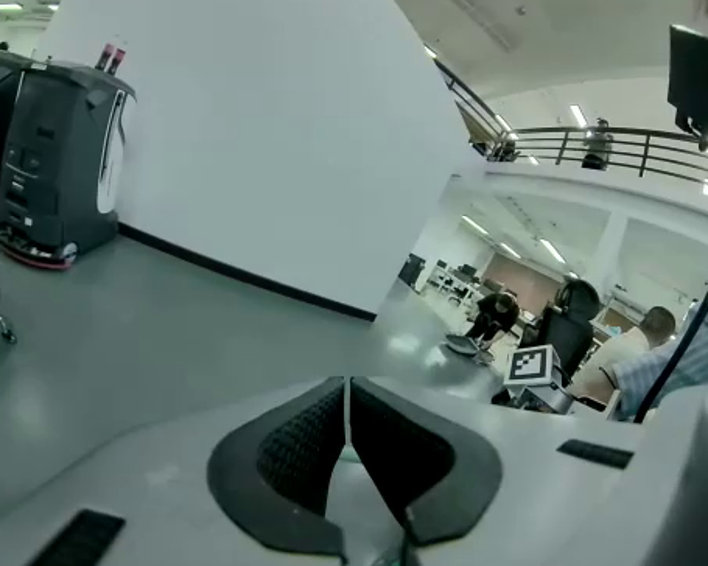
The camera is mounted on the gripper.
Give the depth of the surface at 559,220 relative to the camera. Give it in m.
3.233 m
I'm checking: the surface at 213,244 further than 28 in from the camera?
Yes
